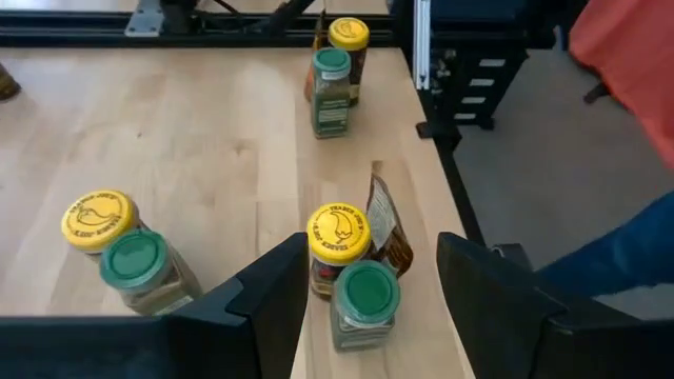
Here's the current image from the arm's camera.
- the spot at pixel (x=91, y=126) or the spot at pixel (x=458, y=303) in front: the spot at pixel (x=458, y=303)
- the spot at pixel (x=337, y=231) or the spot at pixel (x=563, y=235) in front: the spot at pixel (x=337, y=231)
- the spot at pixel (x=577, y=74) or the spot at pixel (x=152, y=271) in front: the spot at pixel (x=152, y=271)
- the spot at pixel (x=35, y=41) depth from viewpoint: 52 cm
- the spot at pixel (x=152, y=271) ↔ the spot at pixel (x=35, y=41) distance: 53 cm
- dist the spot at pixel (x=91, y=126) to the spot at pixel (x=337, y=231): 39 cm
